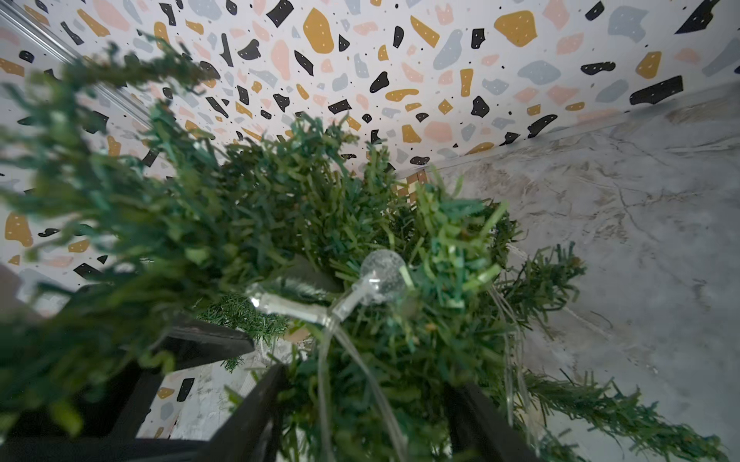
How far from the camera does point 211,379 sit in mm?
662

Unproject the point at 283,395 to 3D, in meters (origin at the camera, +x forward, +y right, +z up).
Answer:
(0.086, -0.027, -0.051)

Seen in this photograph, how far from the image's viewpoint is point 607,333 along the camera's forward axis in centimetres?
30.2

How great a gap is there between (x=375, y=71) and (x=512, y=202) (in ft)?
1.12

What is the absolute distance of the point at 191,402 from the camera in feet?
2.18

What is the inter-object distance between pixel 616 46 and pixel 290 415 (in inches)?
22.82

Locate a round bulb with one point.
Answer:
[382,272]

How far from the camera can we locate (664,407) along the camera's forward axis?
254 mm

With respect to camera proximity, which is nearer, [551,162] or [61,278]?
[551,162]

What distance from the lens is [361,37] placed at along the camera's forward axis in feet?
1.49

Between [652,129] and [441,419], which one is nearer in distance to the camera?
[441,419]

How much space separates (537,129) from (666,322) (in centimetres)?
35.7

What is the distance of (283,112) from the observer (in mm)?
629

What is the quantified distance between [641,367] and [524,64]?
16.54 inches

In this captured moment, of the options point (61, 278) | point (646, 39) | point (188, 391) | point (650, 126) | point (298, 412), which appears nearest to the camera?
point (298, 412)

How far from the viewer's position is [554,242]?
0.38 metres

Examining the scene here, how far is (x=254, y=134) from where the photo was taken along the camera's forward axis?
710mm

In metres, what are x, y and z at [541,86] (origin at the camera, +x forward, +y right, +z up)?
(0.445, 0.305, 0.230)
